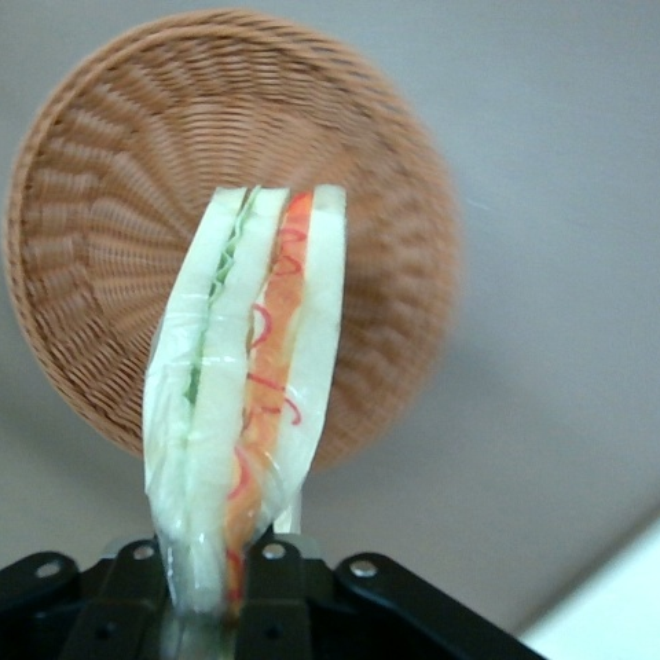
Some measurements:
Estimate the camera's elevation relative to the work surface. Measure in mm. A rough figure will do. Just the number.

377

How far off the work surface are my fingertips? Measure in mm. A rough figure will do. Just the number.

238

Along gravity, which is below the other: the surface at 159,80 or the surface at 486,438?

surface at 486,438

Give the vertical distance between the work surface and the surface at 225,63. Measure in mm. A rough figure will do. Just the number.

34

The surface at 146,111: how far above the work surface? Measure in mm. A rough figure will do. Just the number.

20

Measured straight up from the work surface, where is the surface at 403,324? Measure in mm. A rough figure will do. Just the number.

39

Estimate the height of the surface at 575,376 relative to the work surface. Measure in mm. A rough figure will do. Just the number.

0

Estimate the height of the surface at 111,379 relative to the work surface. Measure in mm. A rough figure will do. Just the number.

32

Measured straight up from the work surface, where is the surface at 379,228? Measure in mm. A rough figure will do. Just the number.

18

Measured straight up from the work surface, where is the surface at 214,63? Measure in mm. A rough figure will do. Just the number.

34

